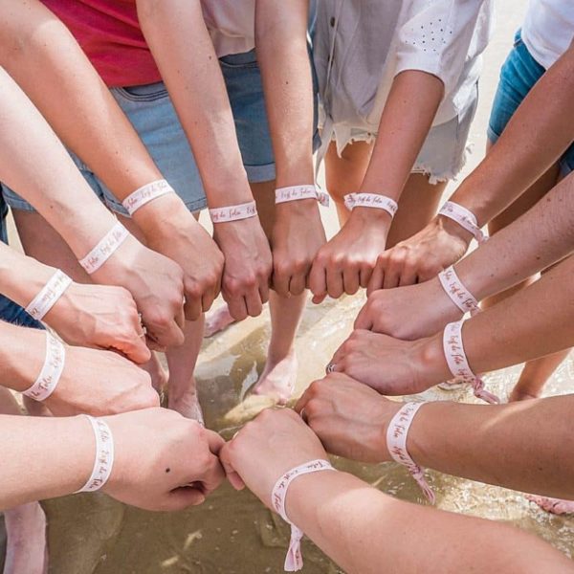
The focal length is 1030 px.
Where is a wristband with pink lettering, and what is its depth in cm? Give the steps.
Position in the image: (280, 509)
Edge pixels: (286, 571), (299, 465)
Size in the image = √((299 - 286)² + (571 - 465)²) = 107 px
True size ≈ 10.5 cm
Depth = focal length × true size / size in the image = 1030 × 10.5 / 107 = 101.1 cm
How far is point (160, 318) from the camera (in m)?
1.097
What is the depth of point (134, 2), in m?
1.140
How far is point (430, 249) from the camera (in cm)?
115.2
